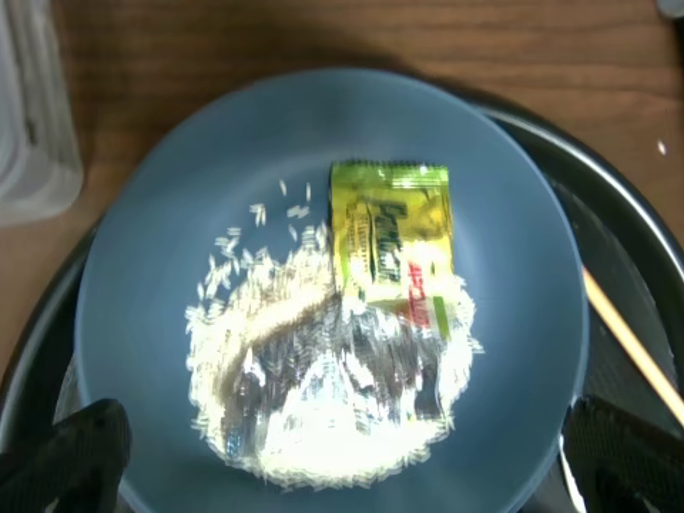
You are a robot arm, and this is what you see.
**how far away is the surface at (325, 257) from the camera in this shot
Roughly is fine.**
0.22 meters

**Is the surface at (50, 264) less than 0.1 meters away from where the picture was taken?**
no

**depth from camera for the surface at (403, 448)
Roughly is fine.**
0.22 meters

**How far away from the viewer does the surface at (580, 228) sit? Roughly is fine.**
0.25 meters

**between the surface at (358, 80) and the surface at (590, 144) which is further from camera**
the surface at (590, 144)

